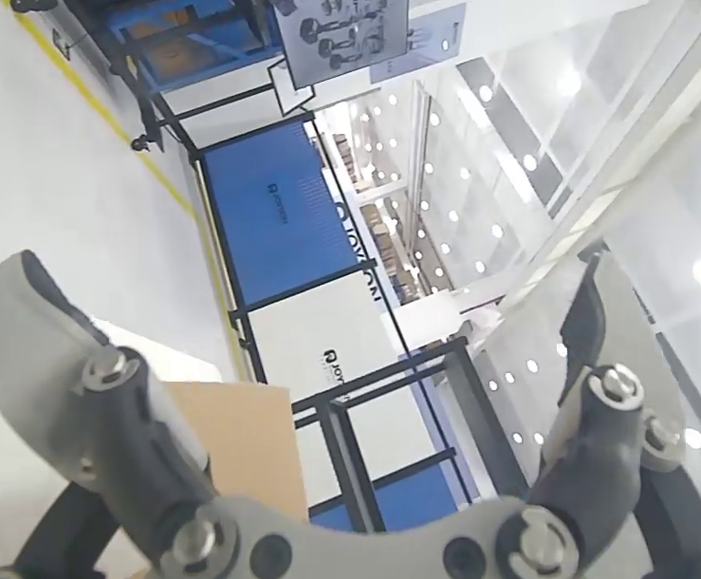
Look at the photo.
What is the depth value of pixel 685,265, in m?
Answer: 7.830
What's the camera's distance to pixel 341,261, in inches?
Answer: 138.7
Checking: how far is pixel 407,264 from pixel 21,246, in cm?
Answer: 575.1
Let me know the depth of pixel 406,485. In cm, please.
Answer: 306.4
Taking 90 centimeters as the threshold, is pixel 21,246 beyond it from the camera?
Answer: yes
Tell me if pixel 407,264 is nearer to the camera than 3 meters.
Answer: no
